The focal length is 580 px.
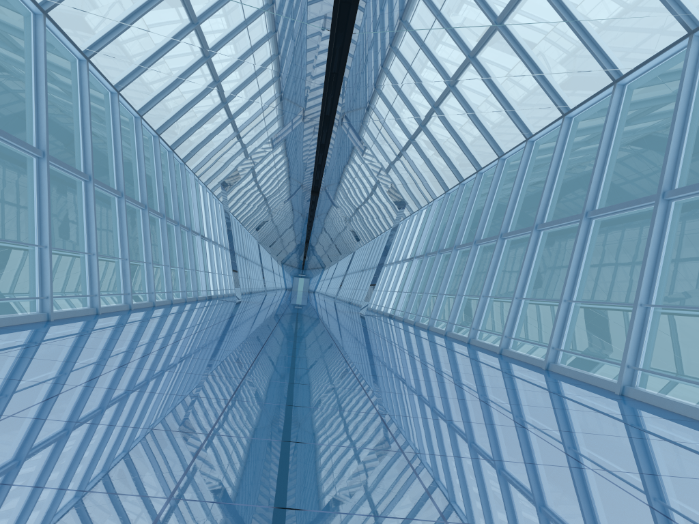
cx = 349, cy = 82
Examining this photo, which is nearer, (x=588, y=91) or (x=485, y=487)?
(x=485, y=487)

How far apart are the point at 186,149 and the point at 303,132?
7506mm

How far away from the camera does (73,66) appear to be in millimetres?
34926

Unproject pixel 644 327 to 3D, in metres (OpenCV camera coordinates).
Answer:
(3.29, 2.74, 6.46)

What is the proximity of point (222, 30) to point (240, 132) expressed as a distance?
5.85 metres

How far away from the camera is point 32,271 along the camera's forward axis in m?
26.2

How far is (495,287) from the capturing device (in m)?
26.9

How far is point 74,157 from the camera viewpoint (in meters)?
29.5

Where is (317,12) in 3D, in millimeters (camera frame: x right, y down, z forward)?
(-348, -760, 6332)

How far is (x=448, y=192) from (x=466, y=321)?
890 centimetres

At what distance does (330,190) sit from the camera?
17895mm

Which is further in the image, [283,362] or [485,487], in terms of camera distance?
[283,362]

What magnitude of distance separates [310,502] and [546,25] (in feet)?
19.4

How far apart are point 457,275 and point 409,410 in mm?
25730

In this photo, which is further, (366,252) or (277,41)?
(366,252)

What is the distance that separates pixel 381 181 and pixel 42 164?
1045cm

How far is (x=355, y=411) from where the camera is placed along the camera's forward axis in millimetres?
3925

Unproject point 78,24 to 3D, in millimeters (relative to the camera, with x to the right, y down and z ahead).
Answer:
(-4339, -927, 9265)

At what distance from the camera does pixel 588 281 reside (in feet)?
98.5

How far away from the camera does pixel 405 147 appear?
12.9m

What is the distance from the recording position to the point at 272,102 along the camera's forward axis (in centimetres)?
1010

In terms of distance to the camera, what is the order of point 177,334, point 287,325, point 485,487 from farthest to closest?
1. point 287,325
2. point 177,334
3. point 485,487

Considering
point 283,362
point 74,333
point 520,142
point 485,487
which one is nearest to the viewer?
point 485,487
